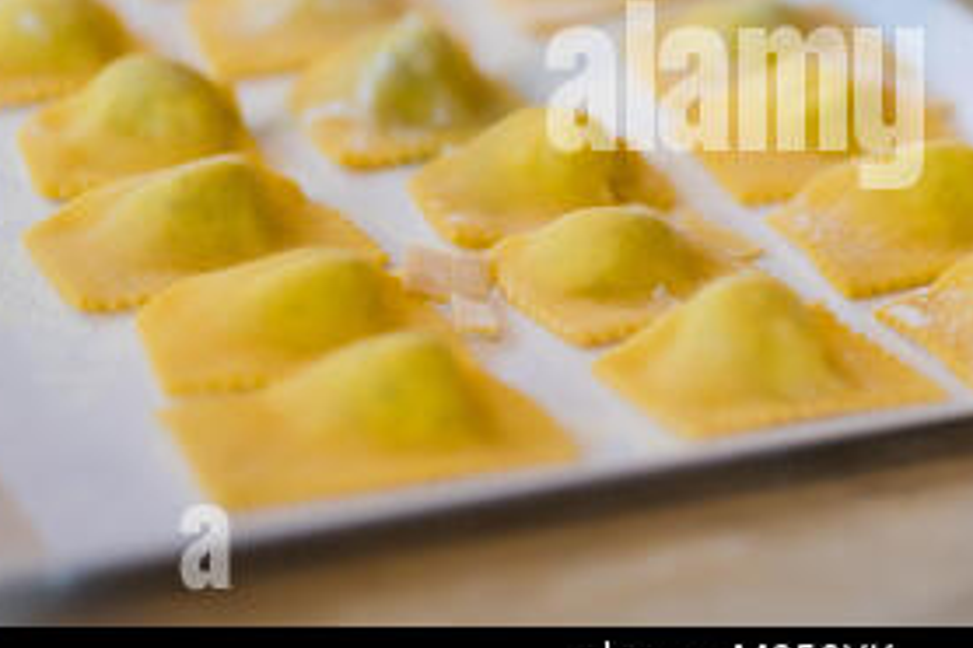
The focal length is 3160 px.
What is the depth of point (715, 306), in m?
0.525
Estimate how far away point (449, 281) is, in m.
0.550
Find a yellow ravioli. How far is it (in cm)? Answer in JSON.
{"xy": [365, 425], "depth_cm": 49.7}
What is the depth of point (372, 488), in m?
0.484
